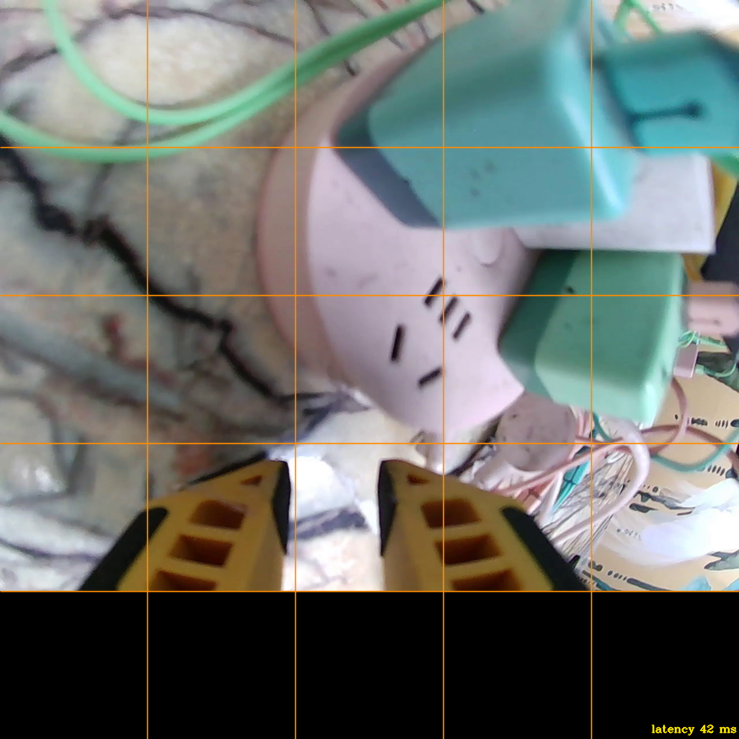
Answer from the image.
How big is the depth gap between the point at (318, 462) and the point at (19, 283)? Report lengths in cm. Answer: The gap is 4.5 cm.
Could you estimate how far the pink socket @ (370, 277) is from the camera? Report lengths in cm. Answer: That's 7.2 cm.
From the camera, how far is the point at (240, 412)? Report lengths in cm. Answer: 9.2 cm, roughly.
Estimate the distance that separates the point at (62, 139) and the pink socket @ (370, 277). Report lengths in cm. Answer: My estimate is 7.4 cm.
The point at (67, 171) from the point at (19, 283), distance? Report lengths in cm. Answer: They're about 2.7 cm apart.
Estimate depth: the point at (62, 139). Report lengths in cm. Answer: Looks like 6.3 cm.
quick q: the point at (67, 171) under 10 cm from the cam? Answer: yes
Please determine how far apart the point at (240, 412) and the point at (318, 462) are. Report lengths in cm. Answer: About 3.1 cm, straight-line.
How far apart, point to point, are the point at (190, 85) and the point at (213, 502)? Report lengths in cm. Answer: Roughly 9.4 cm.
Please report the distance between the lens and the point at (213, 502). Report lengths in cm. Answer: Roughly 6.7 cm from the viewpoint.
